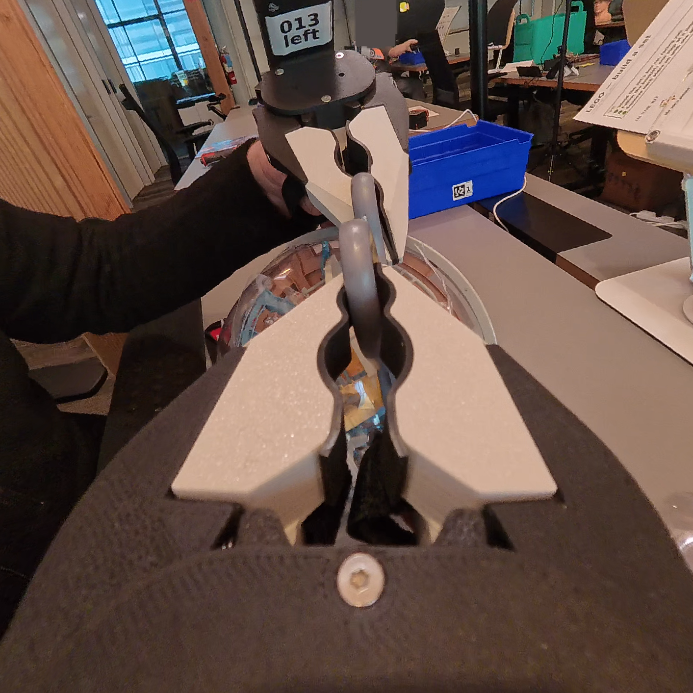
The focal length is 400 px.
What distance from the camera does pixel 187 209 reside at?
0.40 metres

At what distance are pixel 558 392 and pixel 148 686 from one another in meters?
0.39

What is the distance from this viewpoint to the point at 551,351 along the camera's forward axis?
41.0cm

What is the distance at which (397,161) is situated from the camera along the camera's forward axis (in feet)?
0.68

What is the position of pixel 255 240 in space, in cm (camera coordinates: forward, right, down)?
(40.1, -9.3, -11.1)

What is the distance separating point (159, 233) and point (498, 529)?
1.450 feet

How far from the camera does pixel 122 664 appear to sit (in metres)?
0.05

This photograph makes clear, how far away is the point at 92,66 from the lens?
4242mm

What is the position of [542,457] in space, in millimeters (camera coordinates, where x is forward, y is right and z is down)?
(70, 34, 19)

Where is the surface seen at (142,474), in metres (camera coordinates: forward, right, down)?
(0.070, -0.034, 0.021)

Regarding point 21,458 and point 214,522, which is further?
point 21,458

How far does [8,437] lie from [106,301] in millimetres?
176

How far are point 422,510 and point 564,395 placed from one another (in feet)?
1.13

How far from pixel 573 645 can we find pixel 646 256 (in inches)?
23.95

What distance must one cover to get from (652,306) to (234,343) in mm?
447

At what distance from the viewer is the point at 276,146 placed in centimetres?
21.9

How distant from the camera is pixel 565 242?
564 mm

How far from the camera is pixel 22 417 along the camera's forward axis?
0.33 m

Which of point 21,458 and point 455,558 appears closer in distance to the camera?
point 455,558

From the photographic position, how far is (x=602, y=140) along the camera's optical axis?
2.31 m
